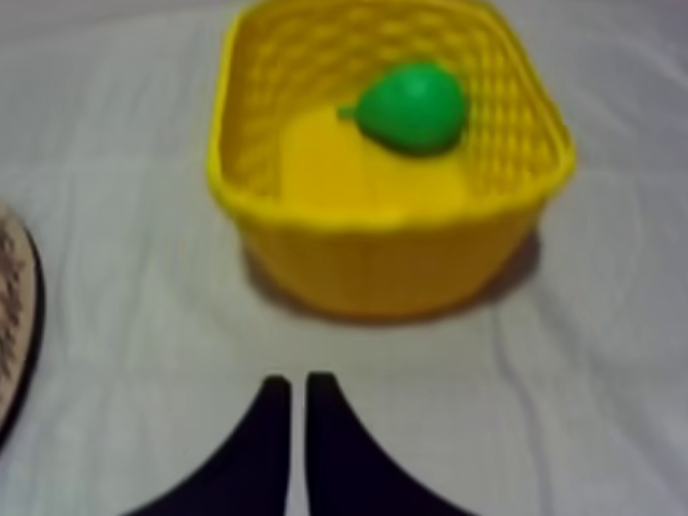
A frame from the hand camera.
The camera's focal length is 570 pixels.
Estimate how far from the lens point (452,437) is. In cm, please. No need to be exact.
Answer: 29cm
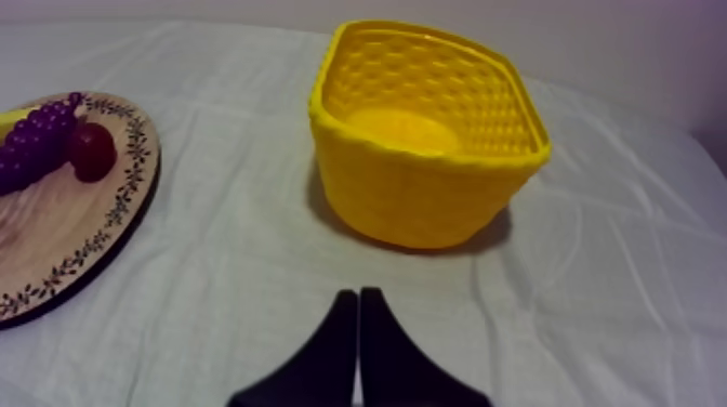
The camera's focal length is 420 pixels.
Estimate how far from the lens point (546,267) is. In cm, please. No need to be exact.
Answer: 36cm
